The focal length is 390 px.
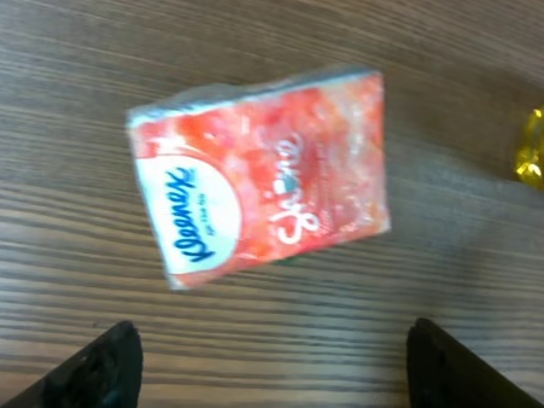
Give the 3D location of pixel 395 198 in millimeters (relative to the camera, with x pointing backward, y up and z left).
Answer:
(-251, 4, -79)

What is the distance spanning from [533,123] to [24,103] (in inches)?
11.72

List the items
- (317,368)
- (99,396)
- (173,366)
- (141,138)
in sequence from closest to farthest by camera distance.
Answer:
(99,396) → (141,138) → (173,366) → (317,368)

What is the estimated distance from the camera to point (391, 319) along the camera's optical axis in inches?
10.98

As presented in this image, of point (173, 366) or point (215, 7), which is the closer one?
point (215, 7)

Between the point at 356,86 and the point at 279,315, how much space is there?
0.605 ft

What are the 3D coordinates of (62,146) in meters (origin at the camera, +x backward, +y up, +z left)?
(-0.201, 0.029, 0.108)

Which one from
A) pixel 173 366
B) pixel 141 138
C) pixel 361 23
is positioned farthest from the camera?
pixel 173 366

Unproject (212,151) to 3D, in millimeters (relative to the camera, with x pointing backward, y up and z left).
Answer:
(-104, 14, 16)

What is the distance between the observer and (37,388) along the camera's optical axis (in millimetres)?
64

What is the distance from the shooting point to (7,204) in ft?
0.667

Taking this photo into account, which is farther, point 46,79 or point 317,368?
point 317,368

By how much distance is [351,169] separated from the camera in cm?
11.5

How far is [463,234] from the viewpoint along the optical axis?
0.271m

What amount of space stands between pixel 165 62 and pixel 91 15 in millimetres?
39

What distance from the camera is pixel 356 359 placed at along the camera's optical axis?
0.927 feet

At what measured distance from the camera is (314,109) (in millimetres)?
107

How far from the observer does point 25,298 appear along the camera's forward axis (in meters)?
0.219

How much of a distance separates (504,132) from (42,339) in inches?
12.42

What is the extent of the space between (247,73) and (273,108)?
11.5 centimetres

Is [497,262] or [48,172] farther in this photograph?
[497,262]

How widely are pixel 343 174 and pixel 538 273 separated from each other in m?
0.268

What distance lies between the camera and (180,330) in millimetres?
245
